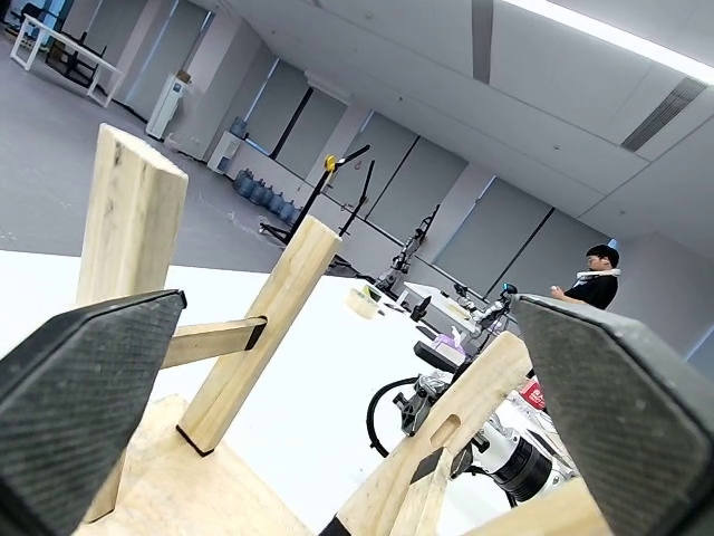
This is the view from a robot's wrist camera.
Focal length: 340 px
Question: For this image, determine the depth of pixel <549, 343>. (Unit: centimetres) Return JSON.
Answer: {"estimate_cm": 7.9}

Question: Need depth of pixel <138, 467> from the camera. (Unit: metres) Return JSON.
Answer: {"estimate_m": 0.261}

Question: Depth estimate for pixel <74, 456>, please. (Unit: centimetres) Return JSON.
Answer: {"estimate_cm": 5.5}

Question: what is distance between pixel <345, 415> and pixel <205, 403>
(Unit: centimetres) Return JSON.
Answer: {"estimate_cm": 26.3}

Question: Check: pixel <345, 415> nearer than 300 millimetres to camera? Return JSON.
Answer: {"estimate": false}

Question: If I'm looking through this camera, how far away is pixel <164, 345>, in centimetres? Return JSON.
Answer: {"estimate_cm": 9.0}

